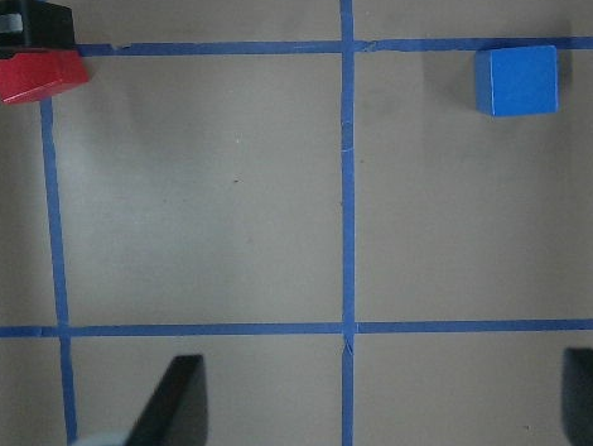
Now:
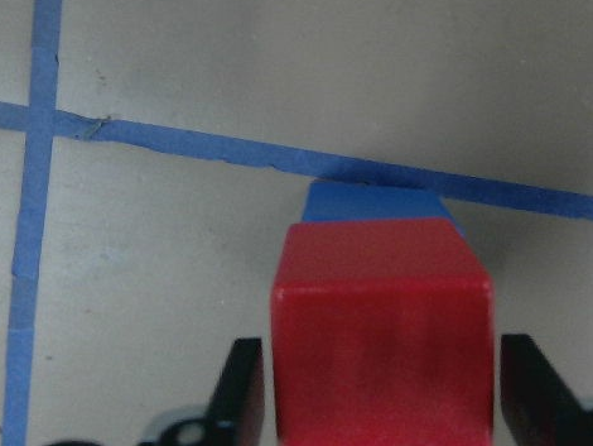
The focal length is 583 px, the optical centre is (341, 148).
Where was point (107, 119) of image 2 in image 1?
[377, 40]
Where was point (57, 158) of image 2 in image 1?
[356, 62]
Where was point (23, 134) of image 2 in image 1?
[340, 54]
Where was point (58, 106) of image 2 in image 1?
[354, 38]
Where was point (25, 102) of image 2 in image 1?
[340, 39]
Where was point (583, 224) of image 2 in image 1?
out of view
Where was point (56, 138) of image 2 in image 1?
[355, 53]
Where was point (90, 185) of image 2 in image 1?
[373, 73]
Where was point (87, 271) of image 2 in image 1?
[375, 114]
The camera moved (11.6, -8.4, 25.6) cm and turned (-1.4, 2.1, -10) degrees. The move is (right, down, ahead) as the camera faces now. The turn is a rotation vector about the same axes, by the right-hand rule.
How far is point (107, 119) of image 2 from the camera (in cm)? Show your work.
Match in image 1: (377, 40)
Lens distortion: small
Corrected for the turn = (377, 40) rotated by (1.4, -2.1, 10) degrees = (375, 32)
Parallax in x = 375 - 107 = 268 px
Pixels from centre = 375 - 341 = 34 px
Depth = (focal length * move right - pixels from centre * move ahead) / parallax = (583 * 11.6 - 34 * 25.6) / 268 = (6762.8 - 870.4) / 268 = 5892.4 / 268 = 22.0 cm
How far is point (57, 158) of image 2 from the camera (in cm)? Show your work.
Match in image 1: (356, 62)
Lens distortion: small
Corrected for the turn = (356, 62) rotated by (1.4, -2.1, 10) degrees = (351, 50)
Parallax in x = 351 - 57 = 294 px
Pixels from centre = 351 - 341 = 10 px
Depth = (focal length * move right - pixels from centre * move ahead) / parallax = (583 * 11.6 - 10 * 25.6) / 294 = (6762.8 - 256) / 294 = 6506.8 / 294 = 22.1 cm
